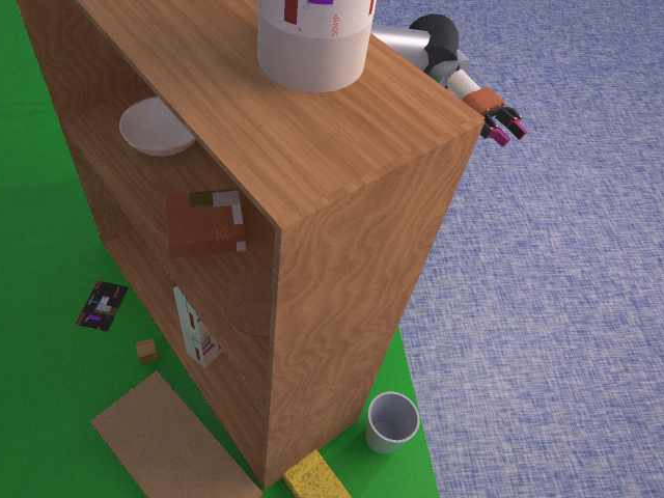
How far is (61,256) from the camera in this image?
92.0 centimetres

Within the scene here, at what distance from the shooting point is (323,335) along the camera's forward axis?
460 mm

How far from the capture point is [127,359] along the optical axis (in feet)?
2.705

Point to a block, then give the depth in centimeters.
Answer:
[146, 352], 80.8 centimeters

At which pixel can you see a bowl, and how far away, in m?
[154,129], 0.724 m

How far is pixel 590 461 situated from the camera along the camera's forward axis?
156.4 cm

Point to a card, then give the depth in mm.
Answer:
(102,306), 872 mm

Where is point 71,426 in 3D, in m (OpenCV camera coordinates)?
(-0.366, 0.250, 0.755)

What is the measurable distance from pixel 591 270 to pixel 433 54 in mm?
1238

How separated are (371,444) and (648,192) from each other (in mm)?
1949

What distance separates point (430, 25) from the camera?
109.0cm

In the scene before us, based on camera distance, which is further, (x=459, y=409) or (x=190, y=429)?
(x=459, y=409)

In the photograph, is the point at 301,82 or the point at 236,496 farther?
the point at 236,496

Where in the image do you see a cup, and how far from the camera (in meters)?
(390, 421), 0.806 meters

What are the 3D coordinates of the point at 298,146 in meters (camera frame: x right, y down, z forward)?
(-0.021, -0.063, 0.339)

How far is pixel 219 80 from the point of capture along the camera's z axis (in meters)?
0.370

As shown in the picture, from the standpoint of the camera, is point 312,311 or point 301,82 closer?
point 301,82

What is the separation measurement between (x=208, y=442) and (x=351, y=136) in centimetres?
53.8

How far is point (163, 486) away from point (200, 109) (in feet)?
1.768

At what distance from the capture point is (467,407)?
1.614m

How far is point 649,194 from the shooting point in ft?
7.355
